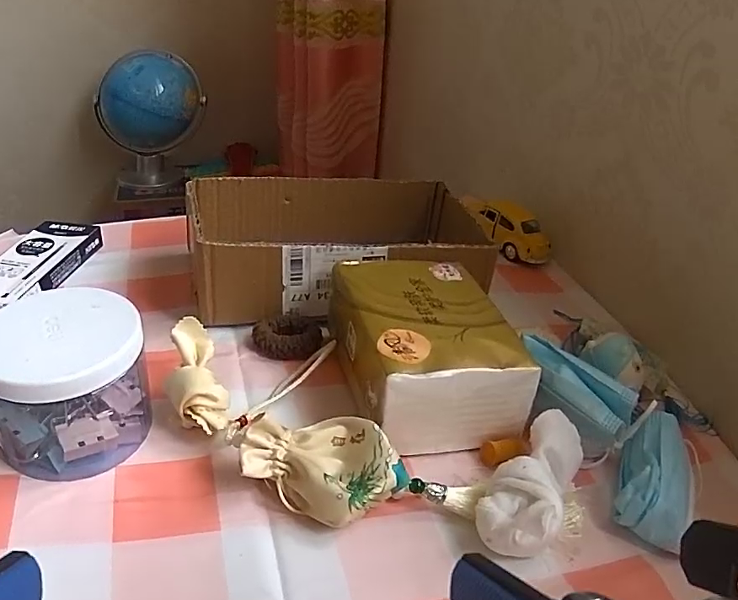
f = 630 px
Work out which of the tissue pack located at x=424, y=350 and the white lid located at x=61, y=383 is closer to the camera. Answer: The white lid.
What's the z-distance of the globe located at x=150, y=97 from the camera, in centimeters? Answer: ~111.5cm.
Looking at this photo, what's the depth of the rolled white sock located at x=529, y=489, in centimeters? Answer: ~29.8cm.
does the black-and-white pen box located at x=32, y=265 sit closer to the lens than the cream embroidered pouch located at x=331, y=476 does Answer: No.
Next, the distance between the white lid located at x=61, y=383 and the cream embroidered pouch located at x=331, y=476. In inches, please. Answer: ~5.7in.
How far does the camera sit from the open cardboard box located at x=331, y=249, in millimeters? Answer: ~440mm.
